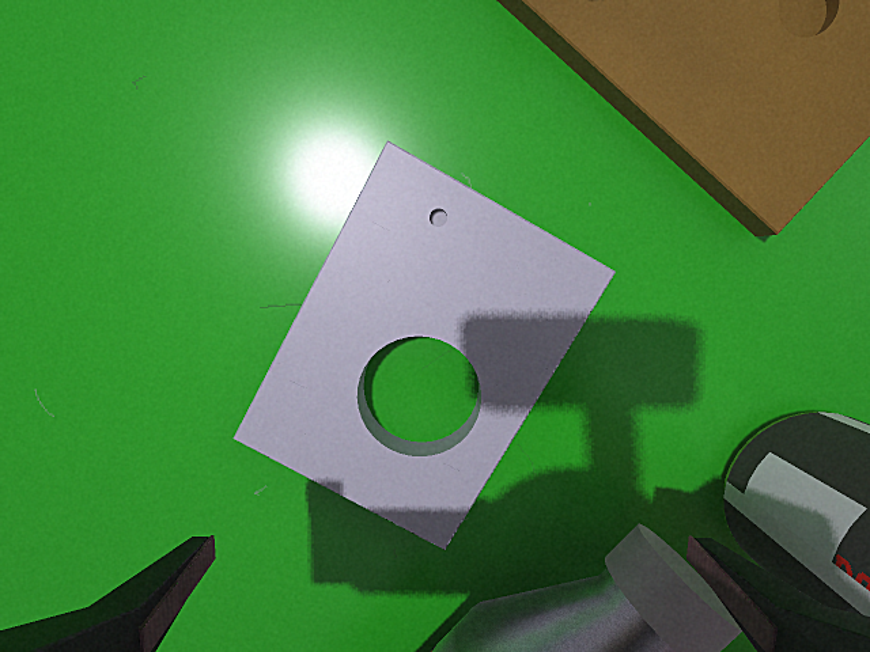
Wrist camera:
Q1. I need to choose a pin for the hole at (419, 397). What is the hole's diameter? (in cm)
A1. 3.6 centimetres.

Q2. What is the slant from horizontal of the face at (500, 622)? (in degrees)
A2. 86°.

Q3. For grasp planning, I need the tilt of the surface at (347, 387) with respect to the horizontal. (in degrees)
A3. 0°.

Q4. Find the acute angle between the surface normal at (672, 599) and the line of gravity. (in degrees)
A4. 36°.

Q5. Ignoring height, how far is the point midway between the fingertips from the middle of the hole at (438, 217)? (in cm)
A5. 7.5 centimetres.

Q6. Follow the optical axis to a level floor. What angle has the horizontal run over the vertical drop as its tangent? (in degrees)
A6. 8°.

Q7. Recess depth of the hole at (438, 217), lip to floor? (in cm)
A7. 0.3 centimetres.

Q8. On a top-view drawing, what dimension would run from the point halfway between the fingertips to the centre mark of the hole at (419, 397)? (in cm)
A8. 2.6 centimetres.

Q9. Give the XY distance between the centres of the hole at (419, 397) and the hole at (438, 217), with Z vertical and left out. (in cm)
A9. 5.1 centimetres.

